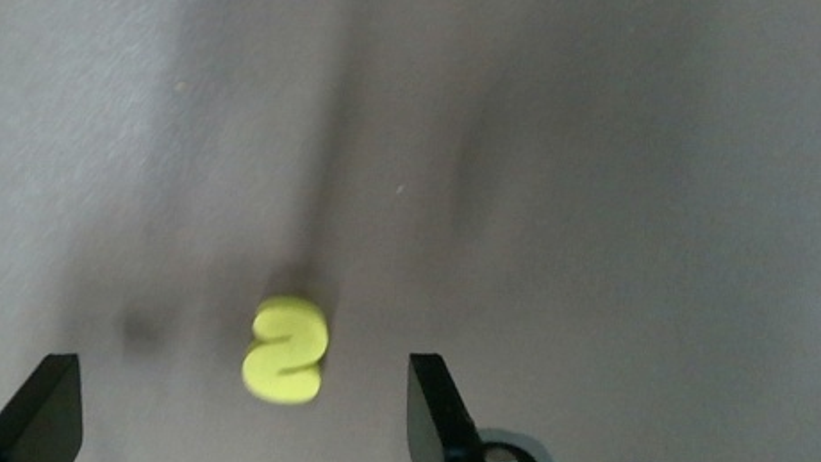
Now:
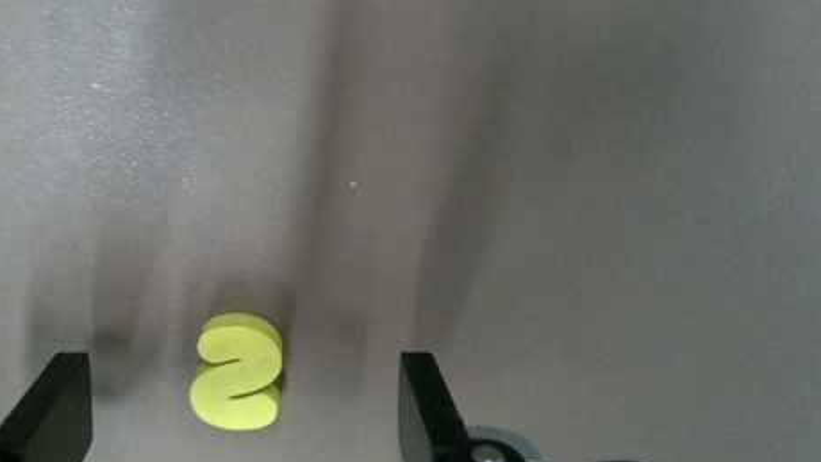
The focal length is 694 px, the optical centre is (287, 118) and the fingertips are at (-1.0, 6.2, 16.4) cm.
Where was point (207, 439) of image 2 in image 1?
[258, 410]
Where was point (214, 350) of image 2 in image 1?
[268, 328]
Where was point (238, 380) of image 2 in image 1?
[287, 357]
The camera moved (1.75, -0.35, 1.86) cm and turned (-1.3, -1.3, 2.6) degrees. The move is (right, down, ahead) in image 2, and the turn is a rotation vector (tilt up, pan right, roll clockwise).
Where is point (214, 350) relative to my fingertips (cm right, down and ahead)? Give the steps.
Same point in image 1: (268, 328)
Lens distortion: small
Corrected for the turn = (268, 328) rotated by (1.3, 1.3, -2.6) degrees = (293, 311)
Disparity in x = 293 − 214 = 79 px
Pixels from centre = 293 − 287 = 6 px
Depth = (focal length × move right − pixels from centre × move ahead) / disparity = (694 × 1.75 − 6 × 1.86) / 79 = (1214.5 − 11.16) / 79 = 1203.34 / 79 = 15.2 cm
Right of the camera = (x − centre x) × depth / focal length = (214 − 287) × 15.2 / 694 = -1.6 cm
Down from the camera = (y − centre y) × depth / focal length = (350 − 118) × 15.2 / 694 = 5.1 cm
Offset = (right, down, depth) − fingertips = (-1.6, 5.1, 15.2) − (-1.0, 6.2, 16.4) = (-0.6, -1.1, -1.2) cm
Between the fingers? maybe
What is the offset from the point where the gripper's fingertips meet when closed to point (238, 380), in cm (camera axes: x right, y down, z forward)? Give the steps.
Same point in image 1: (287, 357)
Lens distortion: small
Corrected for the turn = (287, 357) rotated by (1.3, 1.3, -2.6) degrees = (313, 339)
Disparity in x = 313 − 238 = 75 px
Pixels from centre = 313 − 287 = 26 px
Depth = (focal length × move right − pixels from centre × move ahead) / disparity = (694 × 1.75 − 26 × 1.86) / 75 = (1214.5 − 48.36) / 75 = 1166.14 / 75 = 15.5 cm
Right of the camera = (x − centre x) × depth / focal length = (238 − 287) × 15.5 / 694 = -1.1 cm
Down from the camera = (y − centre y) × depth / focal length = (380 − 118) × 15.5 / 694 = 5.9 cm
Offset = (right, down, depth) − fingertips = (-1.1, 5.9, 15.5) − (-1.0, 6.2, 16.4) = (-0.1, -0.3, -0.9) cm
Between the fingers? yes
